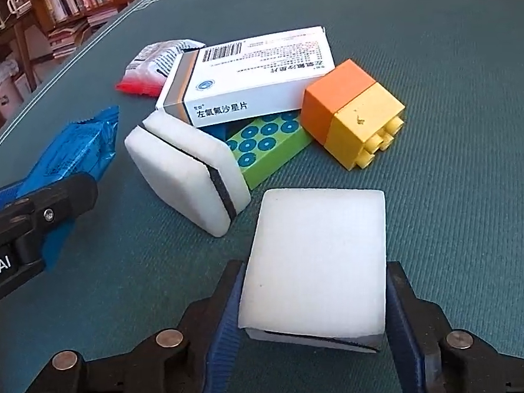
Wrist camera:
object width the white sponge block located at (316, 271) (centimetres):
4
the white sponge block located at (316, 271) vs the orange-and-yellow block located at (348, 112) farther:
orange-and-yellow block
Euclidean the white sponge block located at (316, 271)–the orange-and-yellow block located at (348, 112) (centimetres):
8
